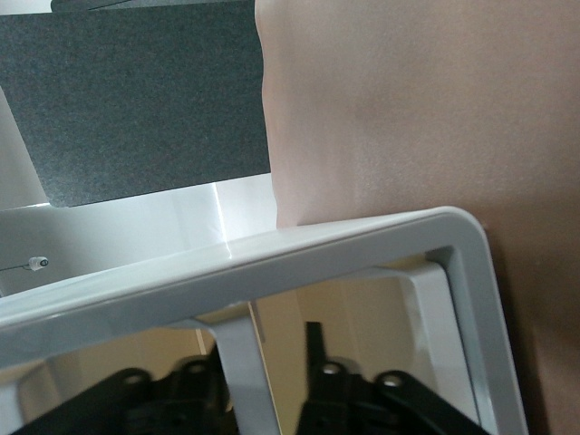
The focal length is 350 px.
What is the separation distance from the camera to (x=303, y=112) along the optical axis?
12.91 inches

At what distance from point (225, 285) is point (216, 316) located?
0.01 meters

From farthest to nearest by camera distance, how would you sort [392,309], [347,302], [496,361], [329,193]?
[329,193], [347,302], [392,309], [496,361]

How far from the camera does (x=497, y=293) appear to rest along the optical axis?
0.12 m

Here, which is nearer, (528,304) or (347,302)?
(528,304)

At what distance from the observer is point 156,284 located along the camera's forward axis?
0.304ft

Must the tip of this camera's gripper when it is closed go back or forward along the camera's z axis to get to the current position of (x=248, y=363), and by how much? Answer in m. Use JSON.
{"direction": "back", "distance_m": 0.060}

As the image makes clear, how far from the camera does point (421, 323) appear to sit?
122mm

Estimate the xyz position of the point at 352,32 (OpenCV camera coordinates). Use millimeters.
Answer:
(35, -109, 200)

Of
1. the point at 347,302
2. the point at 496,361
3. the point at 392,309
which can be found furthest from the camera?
the point at 347,302

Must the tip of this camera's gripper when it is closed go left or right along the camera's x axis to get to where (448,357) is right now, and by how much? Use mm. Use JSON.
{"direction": "right", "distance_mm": 64}

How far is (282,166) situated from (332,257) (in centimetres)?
37.6

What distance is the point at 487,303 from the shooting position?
116mm

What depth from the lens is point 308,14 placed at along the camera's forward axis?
0.26m

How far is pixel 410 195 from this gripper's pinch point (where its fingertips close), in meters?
0.10

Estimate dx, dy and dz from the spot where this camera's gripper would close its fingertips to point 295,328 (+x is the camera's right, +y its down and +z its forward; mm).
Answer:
(12, -5, 22)

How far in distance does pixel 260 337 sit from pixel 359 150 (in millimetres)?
151

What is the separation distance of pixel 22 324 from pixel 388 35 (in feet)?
0.59

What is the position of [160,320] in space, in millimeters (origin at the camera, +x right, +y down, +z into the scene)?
(-35, 26, 93)

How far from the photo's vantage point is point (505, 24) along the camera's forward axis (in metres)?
0.10

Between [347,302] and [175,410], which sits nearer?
[175,410]

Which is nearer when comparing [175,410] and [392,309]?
[175,410]

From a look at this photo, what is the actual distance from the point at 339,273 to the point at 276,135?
38.4cm

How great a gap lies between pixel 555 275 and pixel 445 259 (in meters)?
0.03

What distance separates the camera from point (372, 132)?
0.20 meters

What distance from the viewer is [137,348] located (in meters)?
0.16

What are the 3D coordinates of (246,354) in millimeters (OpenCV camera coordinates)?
(-14, 40, 104)
